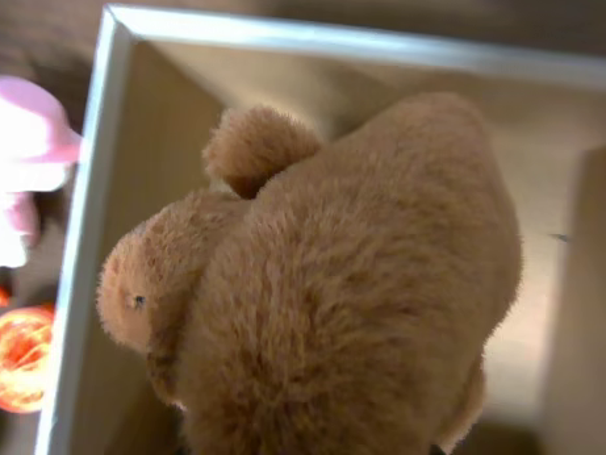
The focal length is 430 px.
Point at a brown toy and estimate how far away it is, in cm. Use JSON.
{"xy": [306, 296], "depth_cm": 5.6}
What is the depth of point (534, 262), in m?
0.209
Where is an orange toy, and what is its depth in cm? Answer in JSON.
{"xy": [15, 342], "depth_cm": 21.7}
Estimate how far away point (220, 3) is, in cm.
23.0
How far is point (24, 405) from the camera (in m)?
0.214
